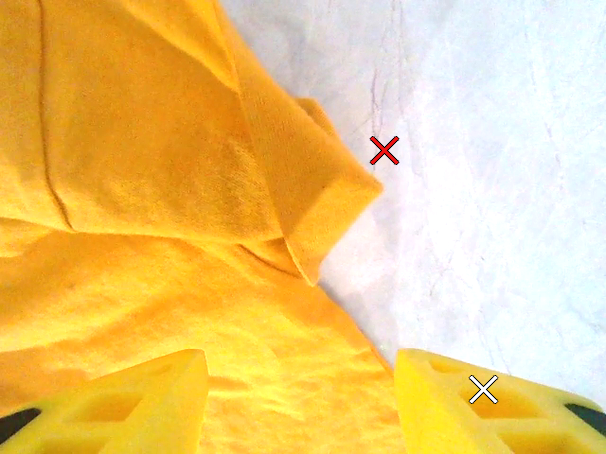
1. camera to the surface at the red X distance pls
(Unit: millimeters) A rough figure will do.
About 146 millimetres.
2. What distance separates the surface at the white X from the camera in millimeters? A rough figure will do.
About 70 millimetres.
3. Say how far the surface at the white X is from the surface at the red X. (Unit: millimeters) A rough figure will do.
About 97 millimetres.
